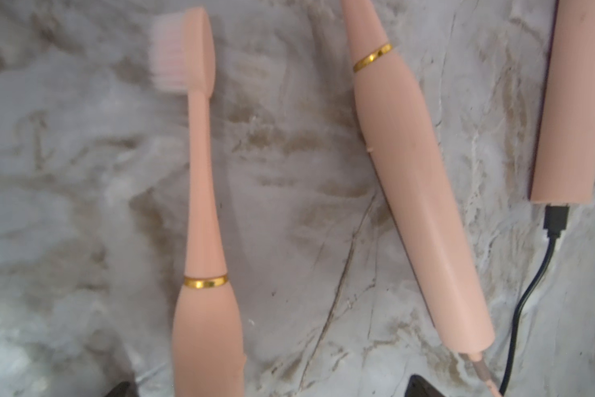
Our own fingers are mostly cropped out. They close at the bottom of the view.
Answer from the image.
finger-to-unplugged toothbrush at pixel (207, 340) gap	0.031 meters
